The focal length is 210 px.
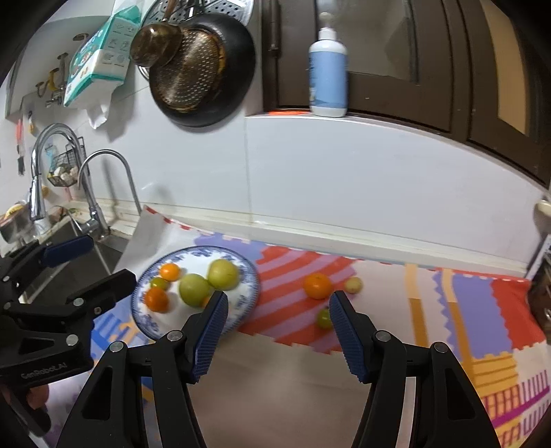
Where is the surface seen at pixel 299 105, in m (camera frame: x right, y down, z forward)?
(0.038, -0.242, 0.337)

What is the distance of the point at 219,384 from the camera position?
201 millimetres

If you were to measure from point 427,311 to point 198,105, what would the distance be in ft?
1.66

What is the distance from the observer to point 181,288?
0.28m

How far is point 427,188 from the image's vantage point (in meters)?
0.28

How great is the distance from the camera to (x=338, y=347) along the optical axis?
244mm

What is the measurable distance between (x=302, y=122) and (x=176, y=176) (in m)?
0.30

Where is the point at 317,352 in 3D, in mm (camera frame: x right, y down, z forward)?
(50, 147, 241)

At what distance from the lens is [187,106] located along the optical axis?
0.930 ft

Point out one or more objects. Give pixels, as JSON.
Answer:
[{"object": "patterned mat", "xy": [475, 310]}]

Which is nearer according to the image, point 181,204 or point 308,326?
point 308,326

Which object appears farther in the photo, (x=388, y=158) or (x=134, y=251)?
(x=134, y=251)

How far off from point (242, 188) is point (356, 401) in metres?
0.39

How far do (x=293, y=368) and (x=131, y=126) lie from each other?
23.40 inches

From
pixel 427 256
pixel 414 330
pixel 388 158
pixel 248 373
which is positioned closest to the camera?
pixel 248 373

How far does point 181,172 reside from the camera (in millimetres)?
410

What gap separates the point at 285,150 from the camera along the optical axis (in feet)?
1.07

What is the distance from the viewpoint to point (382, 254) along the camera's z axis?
0.36 metres
